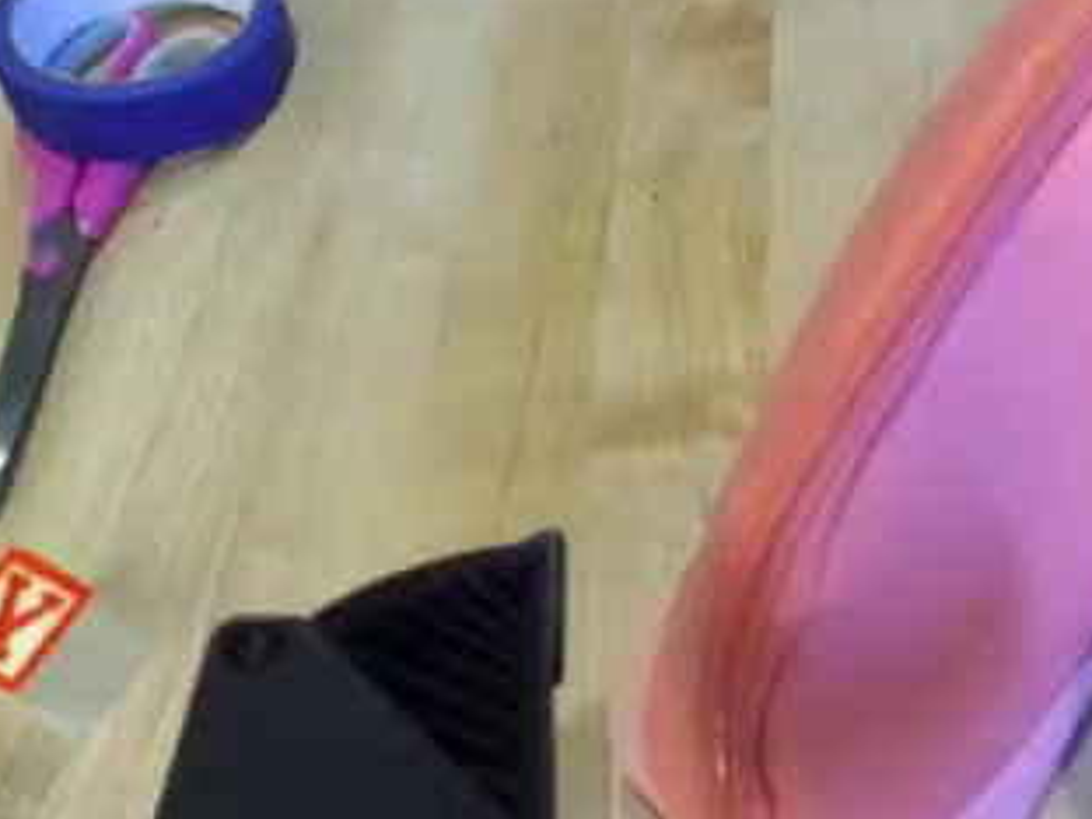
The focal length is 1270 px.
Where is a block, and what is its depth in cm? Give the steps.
Pixel: (33, 638)
Edge pixels: (8, 691), (88, 585)
Apparent span = √((88 - 8)² + (691 - 585)²) = 133 px
Real span ≈ 2.9 cm
Depth = focal length × real span / apparent span = 1270 × 2.9 / 133 = 27.7 cm
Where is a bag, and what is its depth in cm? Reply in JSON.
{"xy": [988, 414], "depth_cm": 21.9}
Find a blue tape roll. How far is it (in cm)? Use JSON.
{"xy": [197, 110], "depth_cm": 40.4}
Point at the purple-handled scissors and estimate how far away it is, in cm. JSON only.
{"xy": [78, 187], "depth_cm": 40.8}
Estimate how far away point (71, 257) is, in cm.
39.6
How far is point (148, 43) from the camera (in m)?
0.45
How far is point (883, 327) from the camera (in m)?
0.22
